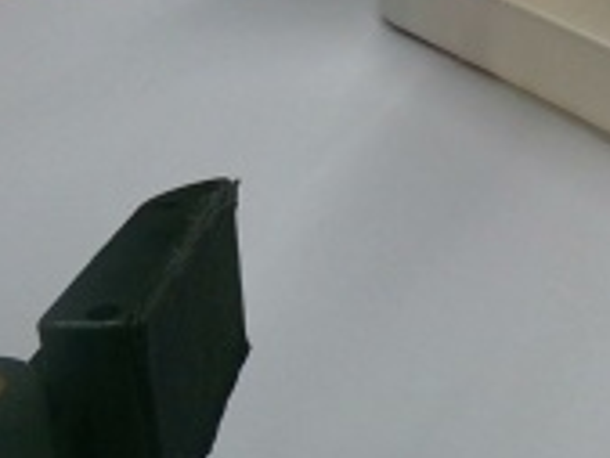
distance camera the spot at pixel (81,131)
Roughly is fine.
37 cm or so.
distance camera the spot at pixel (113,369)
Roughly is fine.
8 cm or so.
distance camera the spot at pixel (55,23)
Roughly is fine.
42 cm or so.
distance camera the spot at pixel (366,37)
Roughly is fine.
42 cm or so.
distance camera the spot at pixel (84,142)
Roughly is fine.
36 cm or so.
